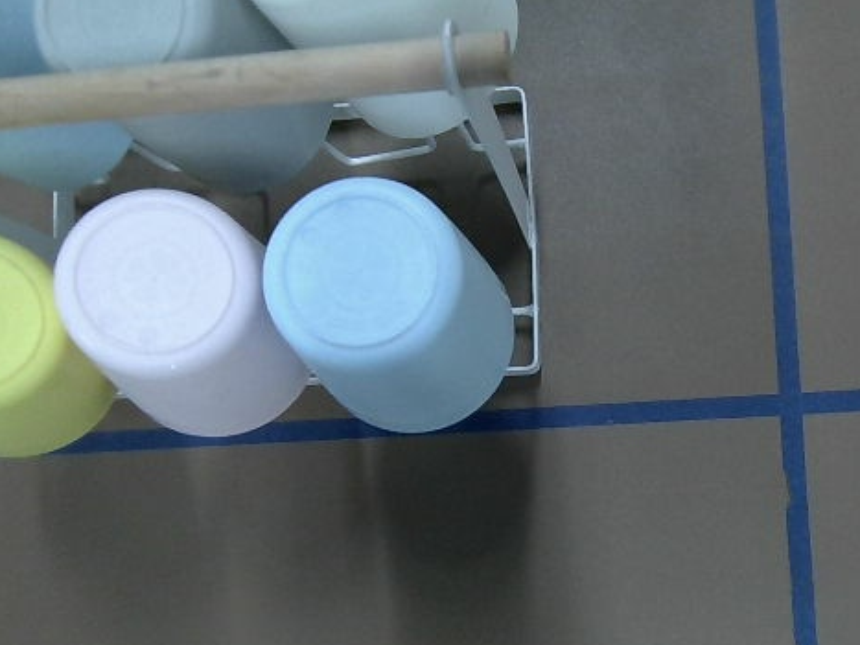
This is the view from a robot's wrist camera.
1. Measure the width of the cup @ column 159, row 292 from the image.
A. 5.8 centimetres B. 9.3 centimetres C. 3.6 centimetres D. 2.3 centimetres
A
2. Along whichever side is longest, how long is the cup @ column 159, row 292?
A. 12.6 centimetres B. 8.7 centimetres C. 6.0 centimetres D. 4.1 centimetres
B
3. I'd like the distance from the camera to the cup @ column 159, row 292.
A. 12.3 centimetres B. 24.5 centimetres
B
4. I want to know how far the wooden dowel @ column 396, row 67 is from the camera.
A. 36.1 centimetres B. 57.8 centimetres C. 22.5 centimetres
C
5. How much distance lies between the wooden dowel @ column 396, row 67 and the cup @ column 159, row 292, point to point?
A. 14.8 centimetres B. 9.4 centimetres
B
